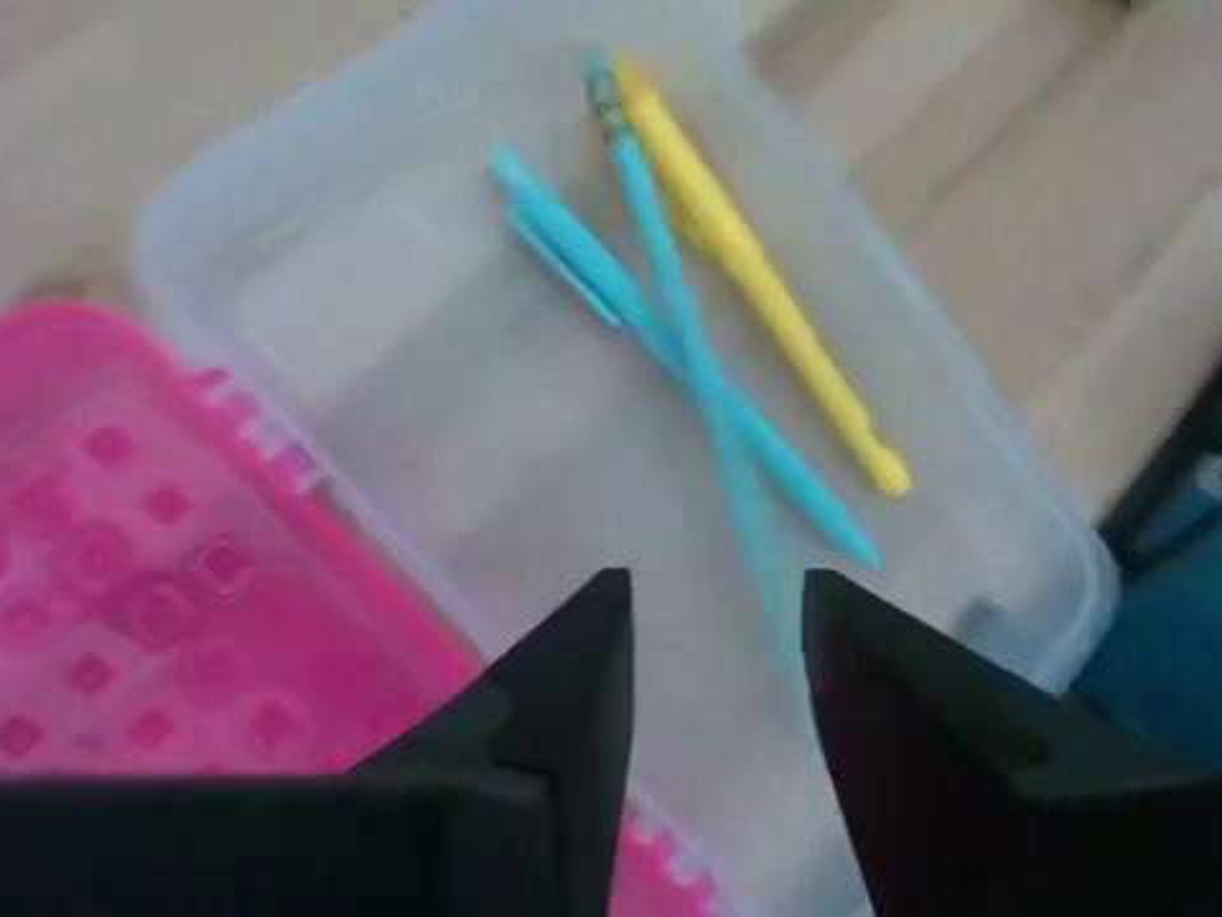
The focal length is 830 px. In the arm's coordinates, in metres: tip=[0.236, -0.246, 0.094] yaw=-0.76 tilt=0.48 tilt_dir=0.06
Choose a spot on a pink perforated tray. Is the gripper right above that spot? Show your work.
Pink perforated tray: at (57, 587)
Spot straight below the gripper: (552, 543)
Gap right in the picture ~ -0.103 m
Gap up in the picture ~ -0.004 m
Picture right, in the arm's axes = (cos(yaw), sin(yaw)) = (cos(-0.76), sin(-0.76)) = (0.725, -0.689)
Picture up, in the arm's axes = (-sin(yaw), cos(yaw)) = (0.689, 0.725)
Move = gap right * picture right + gap up * picture up = -0.103 * (0.725, -0.689) + (-0.004) * (0.689, 0.725) = (-0.077, 0.068) m
New position = tip + move = (0.236, -0.246) + (-0.077, 0.068) = (0.159, -0.178) m
Length of the move = sqrt((-0.077)**2 + 0.068**2) = 0.103 m
Lined up (within 0.02 m)? 0.103 >= 0.02, so no
